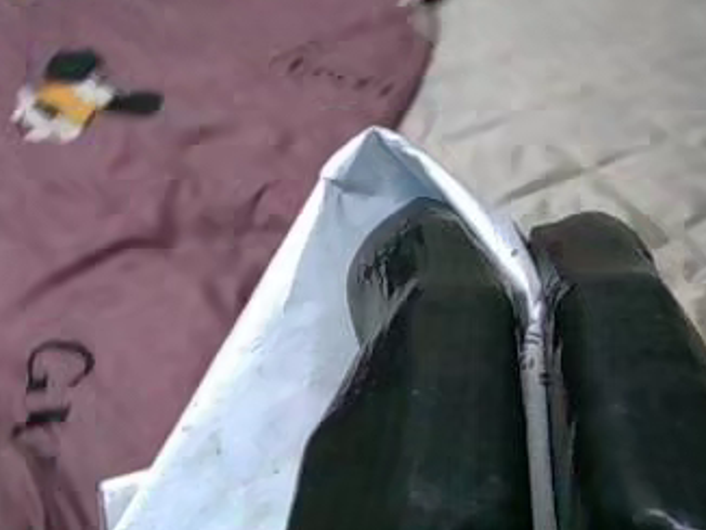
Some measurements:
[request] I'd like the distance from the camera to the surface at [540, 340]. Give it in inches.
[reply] Around 3 in.
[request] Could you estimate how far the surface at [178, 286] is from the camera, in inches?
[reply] Around 23 in.
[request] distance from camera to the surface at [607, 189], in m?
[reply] Around 0.66 m.
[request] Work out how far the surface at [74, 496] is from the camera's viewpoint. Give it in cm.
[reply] Around 47 cm.
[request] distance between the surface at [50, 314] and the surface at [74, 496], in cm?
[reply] Around 14 cm.
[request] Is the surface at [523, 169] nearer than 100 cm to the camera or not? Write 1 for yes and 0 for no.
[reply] 1
